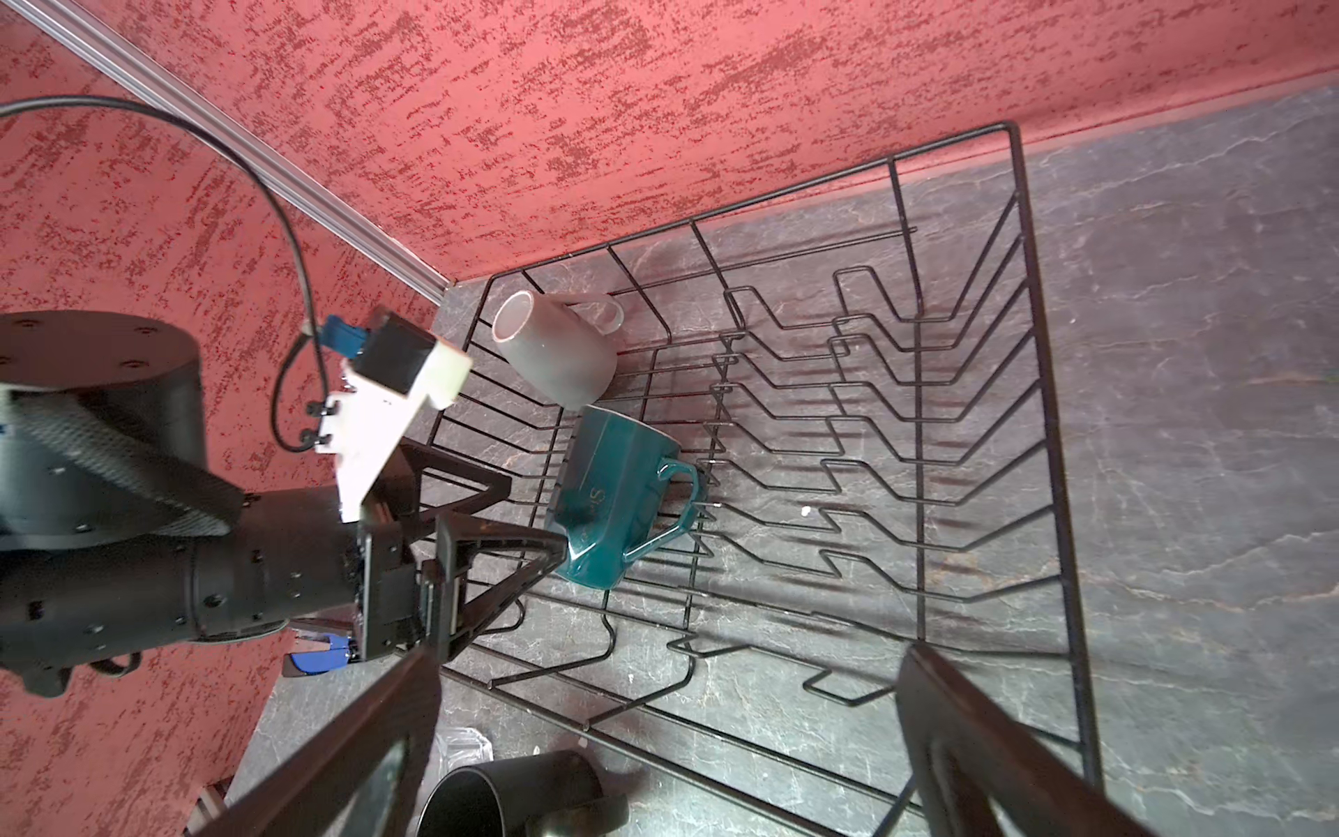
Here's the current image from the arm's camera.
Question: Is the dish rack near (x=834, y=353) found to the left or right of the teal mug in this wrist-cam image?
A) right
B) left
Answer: A

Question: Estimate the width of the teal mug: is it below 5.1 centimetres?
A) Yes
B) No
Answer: B

